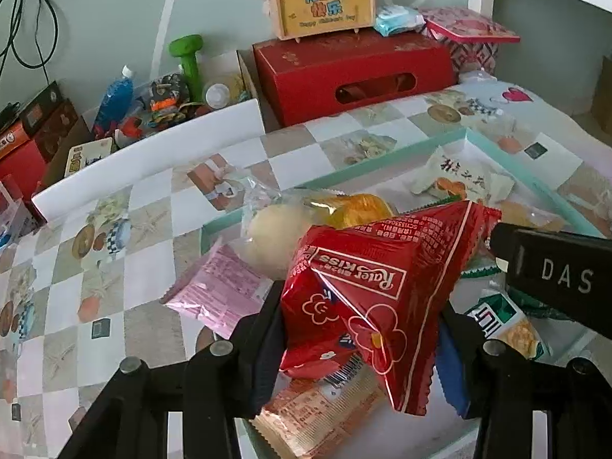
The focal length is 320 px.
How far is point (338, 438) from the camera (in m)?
0.138
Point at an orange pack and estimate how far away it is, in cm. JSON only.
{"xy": [314, 425], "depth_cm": 13.2}
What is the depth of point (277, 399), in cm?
14.5
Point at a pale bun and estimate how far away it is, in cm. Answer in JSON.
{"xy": [273, 235], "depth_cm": 22.2}
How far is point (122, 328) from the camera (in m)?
0.206
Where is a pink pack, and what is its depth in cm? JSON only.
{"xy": [216, 296], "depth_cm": 17.3}
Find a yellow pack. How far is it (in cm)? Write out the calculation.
Position in the image: (355, 208)
Endpoints: (332, 213), (389, 205)
Span in pixels = sqrt((389 - 332)^2 + (213 - 205)^2) = 58 px
Actual span: about 4.3 cm
Depth = focal length * actual span / span in pixels = 320 * 4.3 / 58 = 23.7 cm
